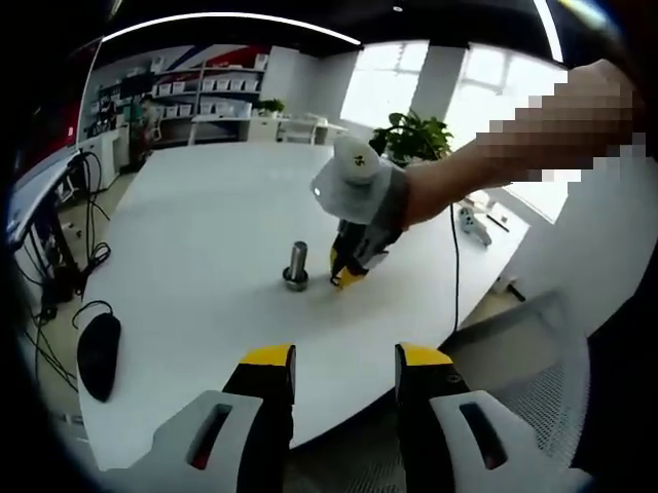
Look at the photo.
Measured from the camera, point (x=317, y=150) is 1.08 metres away.
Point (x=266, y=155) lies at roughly 0.81 metres from the camera.
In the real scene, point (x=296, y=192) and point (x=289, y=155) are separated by 0.42 metres, point to point.
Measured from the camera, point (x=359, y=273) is 0.28 metres away.
